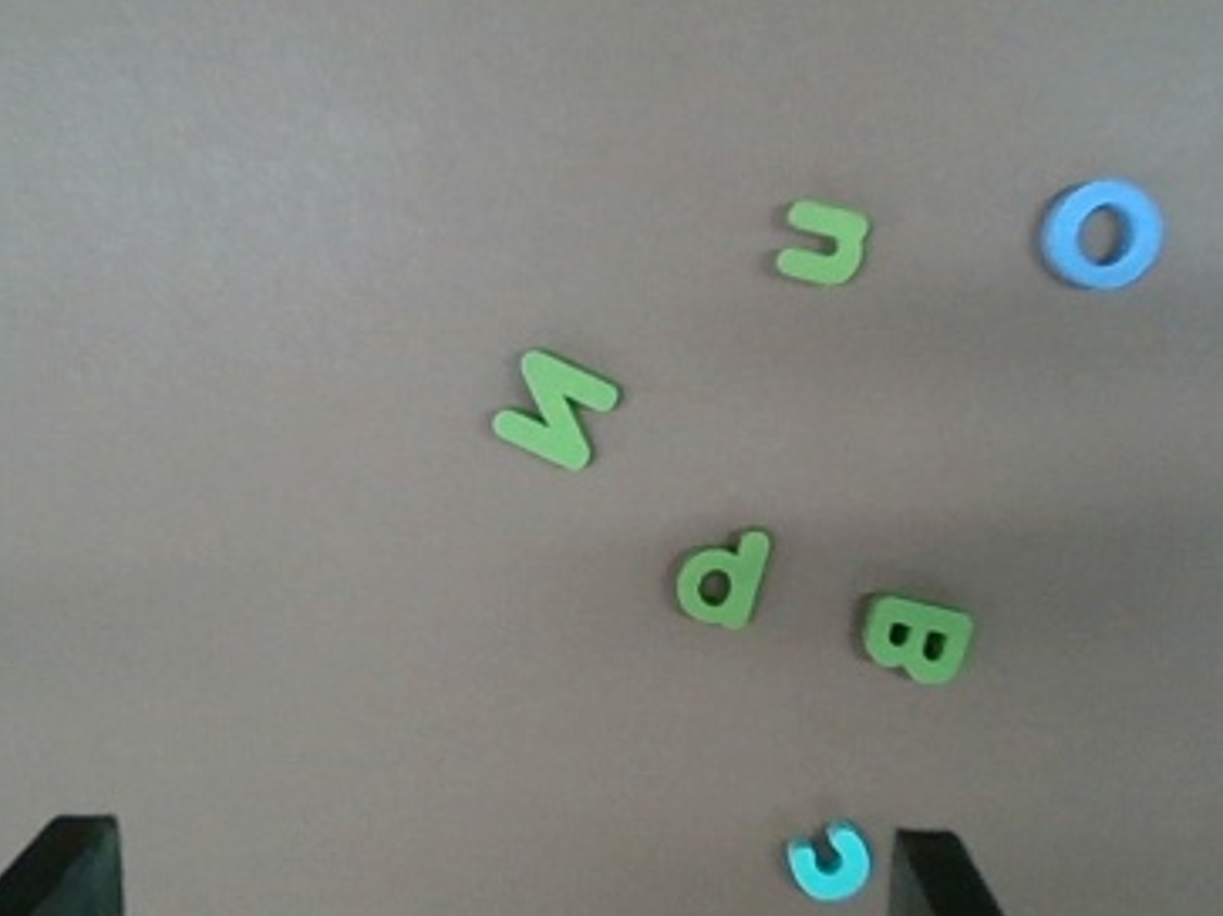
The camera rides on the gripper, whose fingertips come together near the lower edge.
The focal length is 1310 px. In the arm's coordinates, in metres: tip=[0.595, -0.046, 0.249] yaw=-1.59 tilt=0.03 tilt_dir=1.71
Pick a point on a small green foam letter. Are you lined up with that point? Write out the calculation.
Small green foam letter: pixel (560, 385)
Spot straight below the gripper: (579, 520)
Error right in the image ≈ -0.004 m
Error up in the image ≈ 0.044 m
Image right, in the arm's axes = (cos(yaw), sin(yaw)) = (cos(-1.59), sin(-1.59)) = (-0.019, -1.000)
Image up, in the arm's axes = (-sin(yaw), cos(yaw)) = (1.000, -0.019)
Move = error right · image right + error up · image up = -0.004 · (-0.019, -1.000) + 0.044 · (1.000, -0.019) = (0.044, 0.003) m
Target = tip + move = (0.595, -0.046) + (0.044, 0.003) = (0.639, -0.043) m
Distance to move = √(0.044² + 0.003²) = 0.044 m
Lined up (within 0.02 m)? 0.044 ≥ 0.02, so no
